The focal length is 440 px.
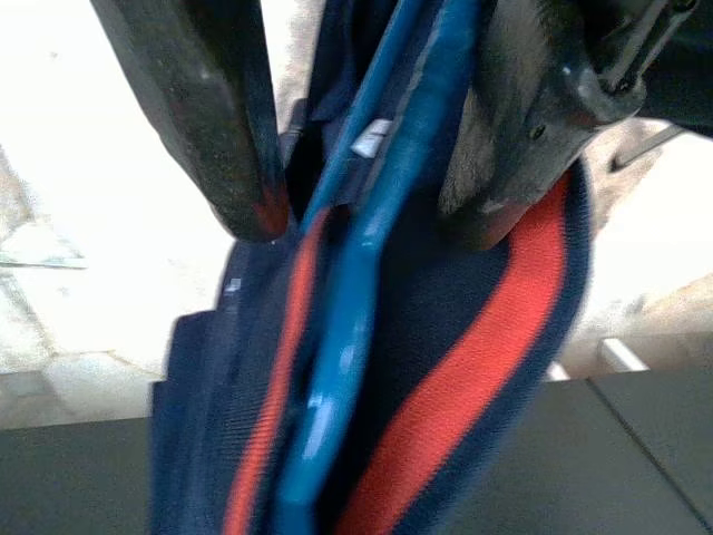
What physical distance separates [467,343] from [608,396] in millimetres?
873

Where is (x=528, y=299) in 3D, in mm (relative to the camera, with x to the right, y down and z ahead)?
(36, 6, 92)

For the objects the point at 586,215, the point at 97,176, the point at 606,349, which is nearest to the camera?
the point at 586,215

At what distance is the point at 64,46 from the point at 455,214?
0.823m

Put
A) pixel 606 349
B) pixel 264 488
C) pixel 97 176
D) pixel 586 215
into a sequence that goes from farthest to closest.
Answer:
pixel 606 349, pixel 97 176, pixel 586 215, pixel 264 488

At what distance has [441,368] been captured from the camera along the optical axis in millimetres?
90

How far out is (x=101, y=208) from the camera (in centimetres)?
80.5

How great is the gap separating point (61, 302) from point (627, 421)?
3.572 feet

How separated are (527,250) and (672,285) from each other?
1181 mm

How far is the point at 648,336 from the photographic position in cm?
110.0

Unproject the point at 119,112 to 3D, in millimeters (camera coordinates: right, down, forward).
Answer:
(-393, -266, 731)

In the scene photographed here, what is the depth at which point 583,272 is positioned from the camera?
0.093 m

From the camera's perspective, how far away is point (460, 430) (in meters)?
0.081

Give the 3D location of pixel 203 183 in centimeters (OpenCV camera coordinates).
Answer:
(-2.5, -1.5, 7.2)

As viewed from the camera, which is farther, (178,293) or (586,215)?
(178,293)

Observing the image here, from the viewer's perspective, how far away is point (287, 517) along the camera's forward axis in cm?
7.2

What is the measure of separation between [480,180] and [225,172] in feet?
0.142

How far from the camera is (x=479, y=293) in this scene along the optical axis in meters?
0.097

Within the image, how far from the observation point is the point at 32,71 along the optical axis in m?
0.691

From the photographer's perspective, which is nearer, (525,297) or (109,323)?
(525,297)

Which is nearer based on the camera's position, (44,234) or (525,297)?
(525,297)

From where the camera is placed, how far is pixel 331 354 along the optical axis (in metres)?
0.078

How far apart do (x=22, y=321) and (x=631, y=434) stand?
1.164 meters
